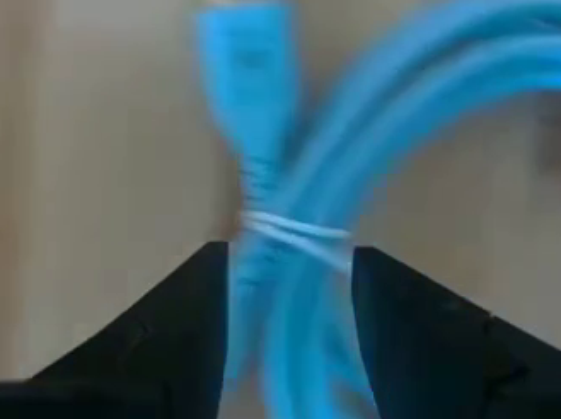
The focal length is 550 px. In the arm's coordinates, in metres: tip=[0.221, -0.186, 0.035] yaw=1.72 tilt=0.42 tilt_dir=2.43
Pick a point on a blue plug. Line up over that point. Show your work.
Blue plug: at (241, 48)
Going straight down, the gripper lands at: (272, 257)
Offset right in the image ≈ -0.004 m
Offset up in the image ≈ 0.045 m
Image right, in the arm's axes = (cos(yaw), sin(yaw)) = (cos(1.72), sin(1.72)) = (-0.149, 0.989)
Image up, in the arm's axes = (-sin(yaw), cos(yaw)) = (-0.989, -0.149)
Move = offset right * image right + offset up * image up = -0.004 * (-0.149, 0.989) + 0.045 * (-0.989, -0.149) = (-0.044, -0.011) m
New position = tip + move = (0.221, -0.186) + (-0.044, -0.011) = (0.177, -0.197) m
Distance to move = sqrt((-0.044)^2 + (-0.011)^2) = 0.045 m
Lined up before the move (within 0.02 m)? 0.045 >= 0.02, so no
